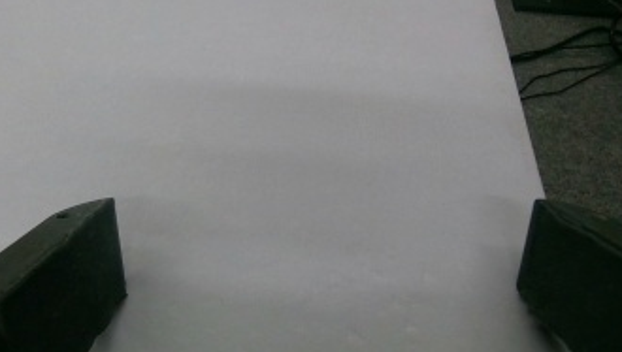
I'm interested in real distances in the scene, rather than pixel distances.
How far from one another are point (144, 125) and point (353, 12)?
10.3cm

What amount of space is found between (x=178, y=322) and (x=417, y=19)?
0.157 metres

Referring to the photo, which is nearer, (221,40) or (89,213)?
(89,213)

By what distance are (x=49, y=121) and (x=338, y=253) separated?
4.55 inches

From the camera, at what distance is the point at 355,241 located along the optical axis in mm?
136

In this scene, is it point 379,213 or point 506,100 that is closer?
point 379,213

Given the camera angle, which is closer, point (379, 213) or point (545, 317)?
point (545, 317)

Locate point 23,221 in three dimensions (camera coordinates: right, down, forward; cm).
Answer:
(-9.5, 1.5, 12.8)

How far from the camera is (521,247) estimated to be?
141 mm

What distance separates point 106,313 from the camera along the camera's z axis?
86 millimetres

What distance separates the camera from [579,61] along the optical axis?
109.4cm

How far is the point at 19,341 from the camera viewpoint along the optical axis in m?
0.059

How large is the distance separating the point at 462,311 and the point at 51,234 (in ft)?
0.377

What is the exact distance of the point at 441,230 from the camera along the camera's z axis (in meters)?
0.141

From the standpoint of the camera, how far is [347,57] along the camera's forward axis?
172 millimetres

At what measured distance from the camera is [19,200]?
131mm

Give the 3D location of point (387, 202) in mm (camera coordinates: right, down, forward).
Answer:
(26, 9, 143)

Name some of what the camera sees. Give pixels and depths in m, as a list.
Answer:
- white table [217,104]: 0.156 m
